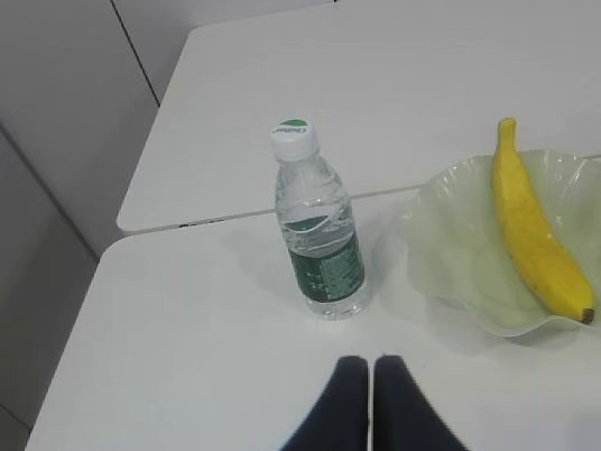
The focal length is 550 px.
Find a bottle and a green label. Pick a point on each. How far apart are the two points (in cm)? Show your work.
Bottle: at (315, 215), depth ~ 40.2 cm
Green label: at (327, 279), depth ~ 43.5 cm
Difference in the image plane ~ 4.9 cm
Depth difference = 43.5 - 40.2 = 3.3 cm
Total distance = sqrt(difference in the image plane**2 + depth difference**2) = sqrt(4.9**2 + 3.3**2) = 5.9 cm
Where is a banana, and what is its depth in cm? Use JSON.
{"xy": [546, 266], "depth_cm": 43.3}
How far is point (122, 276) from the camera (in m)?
0.56
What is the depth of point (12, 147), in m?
1.19
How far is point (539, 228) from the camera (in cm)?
47.1
